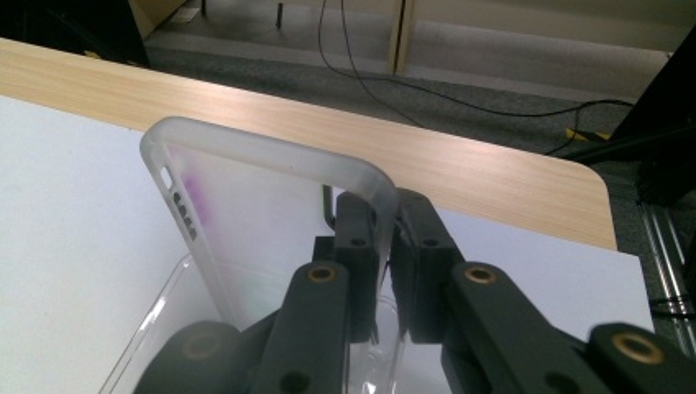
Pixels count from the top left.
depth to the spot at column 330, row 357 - 5.1cm
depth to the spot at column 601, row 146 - 107.9cm
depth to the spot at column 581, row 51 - 161.3cm
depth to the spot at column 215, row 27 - 174.1cm
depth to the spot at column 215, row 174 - 9.6cm
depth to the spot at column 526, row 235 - 24.7cm
